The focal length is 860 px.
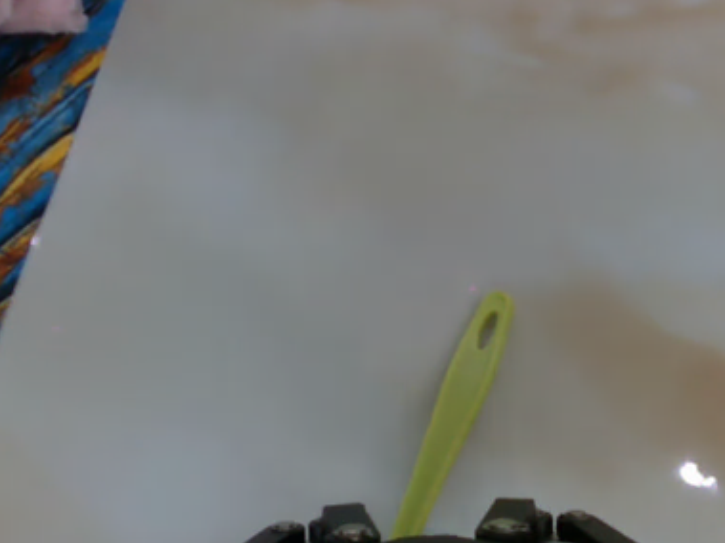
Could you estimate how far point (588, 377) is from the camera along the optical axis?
0.295m

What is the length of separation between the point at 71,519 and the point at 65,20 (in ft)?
0.555

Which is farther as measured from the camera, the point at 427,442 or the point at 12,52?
the point at 12,52

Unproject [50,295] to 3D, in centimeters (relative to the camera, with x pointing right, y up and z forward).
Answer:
(-10.7, -0.8, 30.8)

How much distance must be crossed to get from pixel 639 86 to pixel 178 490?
21.3 cm

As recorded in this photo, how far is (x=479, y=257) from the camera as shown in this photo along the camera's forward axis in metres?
0.300

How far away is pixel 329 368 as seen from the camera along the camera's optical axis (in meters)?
0.300

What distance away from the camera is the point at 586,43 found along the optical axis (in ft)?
0.992

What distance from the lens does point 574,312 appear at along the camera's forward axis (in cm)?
29.7

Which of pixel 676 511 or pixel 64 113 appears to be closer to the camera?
pixel 676 511

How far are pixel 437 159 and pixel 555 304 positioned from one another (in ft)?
0.216

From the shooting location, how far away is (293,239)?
30.4 cm

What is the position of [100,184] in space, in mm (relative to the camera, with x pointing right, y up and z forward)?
(-90, 30, 309)

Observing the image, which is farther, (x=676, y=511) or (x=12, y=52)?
(x=12, y=52)

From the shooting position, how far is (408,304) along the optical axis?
0.300m

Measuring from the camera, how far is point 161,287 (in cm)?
30.6

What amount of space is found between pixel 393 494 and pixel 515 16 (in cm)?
17.3

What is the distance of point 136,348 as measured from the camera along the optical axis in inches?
12.00

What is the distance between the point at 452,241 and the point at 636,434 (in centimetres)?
9.3

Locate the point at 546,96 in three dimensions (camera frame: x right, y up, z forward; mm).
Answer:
(65, 62, 302)

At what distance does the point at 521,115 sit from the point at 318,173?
74 millimetres
